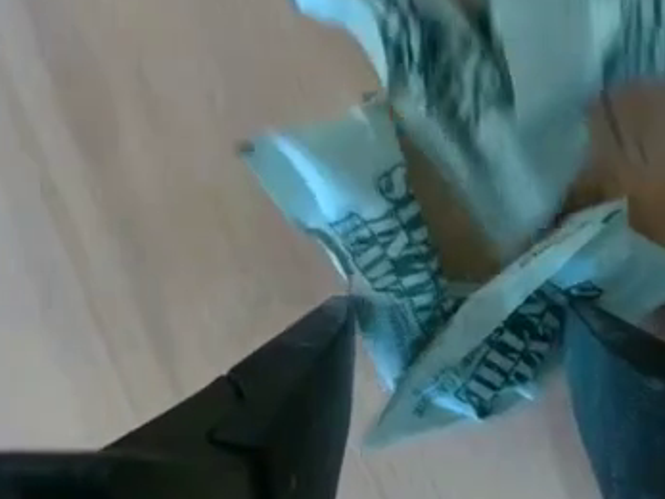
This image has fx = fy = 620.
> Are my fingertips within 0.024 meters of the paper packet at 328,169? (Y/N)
N
